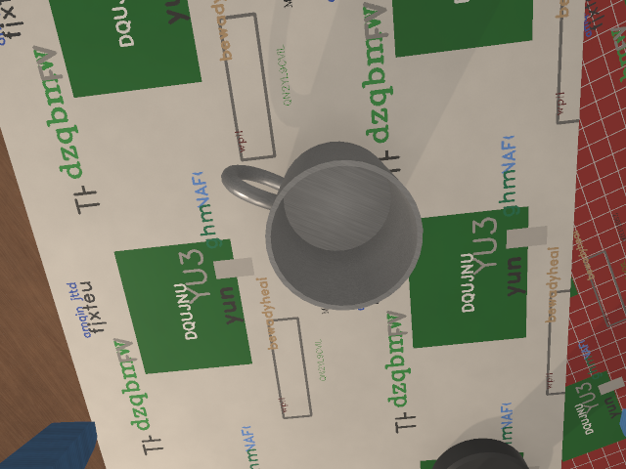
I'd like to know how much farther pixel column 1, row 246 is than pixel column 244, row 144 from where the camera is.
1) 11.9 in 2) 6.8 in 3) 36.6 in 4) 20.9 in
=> 3
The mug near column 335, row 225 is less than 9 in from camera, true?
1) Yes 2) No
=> 2
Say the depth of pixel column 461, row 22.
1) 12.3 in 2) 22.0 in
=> 1
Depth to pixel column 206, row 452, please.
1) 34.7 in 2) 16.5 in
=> 2
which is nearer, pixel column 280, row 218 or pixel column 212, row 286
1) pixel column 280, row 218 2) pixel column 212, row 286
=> 1
